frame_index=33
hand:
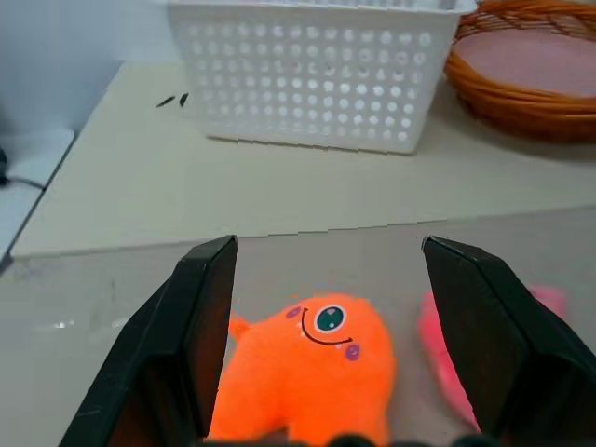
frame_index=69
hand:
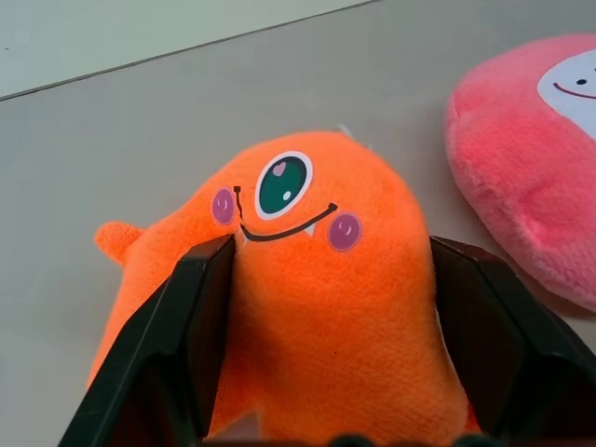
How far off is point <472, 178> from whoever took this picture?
109 millimeters

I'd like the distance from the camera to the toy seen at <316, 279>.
84 millimeters

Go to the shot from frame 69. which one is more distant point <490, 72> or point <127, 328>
point <490, 72>

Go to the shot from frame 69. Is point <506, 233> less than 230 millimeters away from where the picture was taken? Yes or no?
yes

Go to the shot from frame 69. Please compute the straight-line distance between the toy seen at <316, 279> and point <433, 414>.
37 millimeters

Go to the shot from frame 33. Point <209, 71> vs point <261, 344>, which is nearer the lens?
point <261, 344>

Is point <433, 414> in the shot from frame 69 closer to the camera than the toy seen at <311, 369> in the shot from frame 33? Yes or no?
yes

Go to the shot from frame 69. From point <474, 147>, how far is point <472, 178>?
9 millimeters

